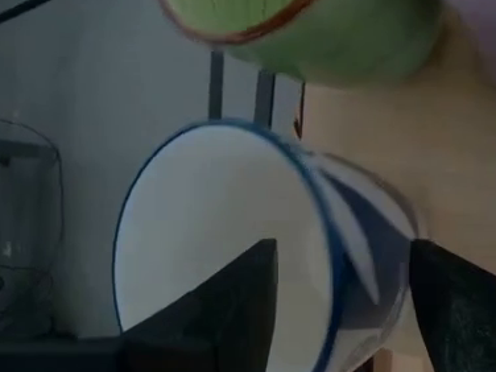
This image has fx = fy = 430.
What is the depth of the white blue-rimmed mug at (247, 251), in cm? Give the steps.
True size ≈ 8.9 cm
Edge pixels: (136, 178), (383, 342)
Size in pixels = sqrt((383 - 136)^2 + (342 - 178)^2) = 296 px
Distance from the camera = focal length * true size / size in pixels = 430 * 8.9 / 296 = 12.9 cm
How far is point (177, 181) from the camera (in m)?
0.133
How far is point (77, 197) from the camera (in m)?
2.025
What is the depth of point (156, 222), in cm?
13.6
